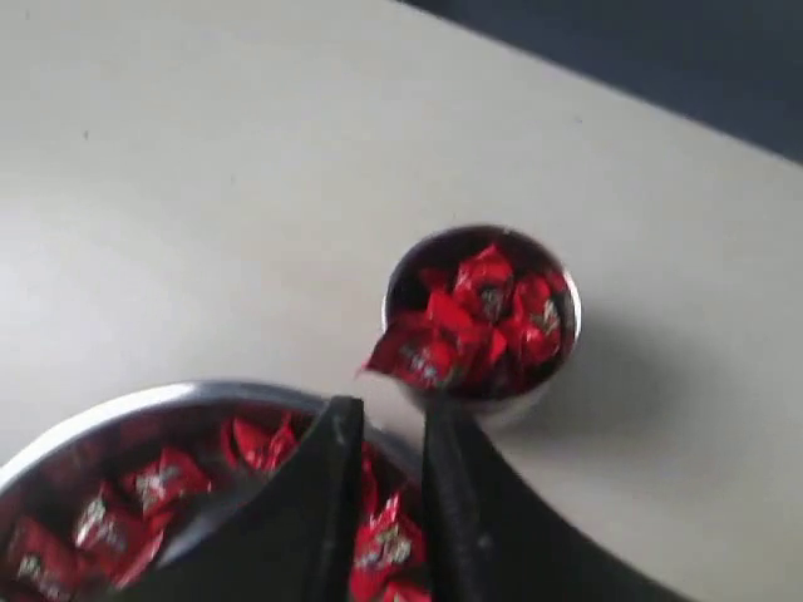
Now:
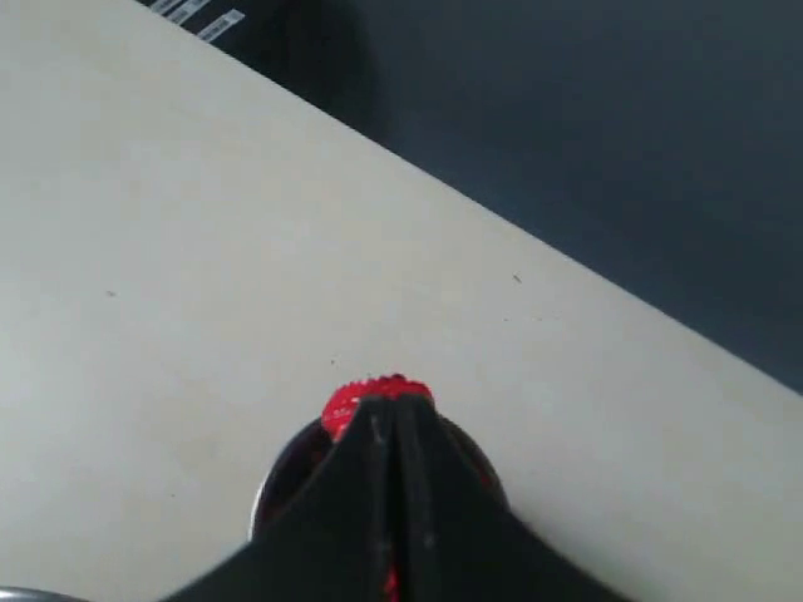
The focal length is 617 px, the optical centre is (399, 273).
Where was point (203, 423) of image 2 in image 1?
[328, 260]
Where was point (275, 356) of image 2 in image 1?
[377, 202]
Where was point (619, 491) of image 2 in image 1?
[688, 278]
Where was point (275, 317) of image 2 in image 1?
[371, 169]
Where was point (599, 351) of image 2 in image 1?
[668, 161]
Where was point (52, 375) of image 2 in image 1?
[204, 236]
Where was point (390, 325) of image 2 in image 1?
[472, 163]
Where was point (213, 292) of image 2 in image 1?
[316, 154]
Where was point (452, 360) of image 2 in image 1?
[530, 186]
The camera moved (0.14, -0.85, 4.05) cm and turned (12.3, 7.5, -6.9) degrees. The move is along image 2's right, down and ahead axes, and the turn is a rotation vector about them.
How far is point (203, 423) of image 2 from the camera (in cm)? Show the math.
In image 1: (328, 260)
Lens distortion: small
With the camera's turn undone = (328, 260) rotated by (-12.3, -7.5, 6.9) degrees = (236, 381)
Disparity in y = 381 - 423 = -42 px
Pixels from centre = 381 - 273 = 108 px
Depth = (focal length · move down - pixels from centre · move ahead) / disparity = (617 · (-0.85) - 108 · 4.05) / (-42) = (-524.45 - 437.4) / (-42) = -961.85 / (-42) = 22.9 cm
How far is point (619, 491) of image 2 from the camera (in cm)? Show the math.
In image 1: (688, 278)
Lens distortion: small
With the camera's turn undone = (688, 278) rotated by (-12.3, -7.5, 6.9) degrees = (591, 439)
Disparity in y = 439 - 491 = -52 px
Pixels from centre = 439 - 273 = 166 px
Depth = (focal length · move down - pixels from centre · move ahead) / disparity = (617 · (-0.85) - 166 · 4.05) / (-52) = (-524.45 - 672.3) / (-52) = -1196.75 / (-52) = 23.0 cm
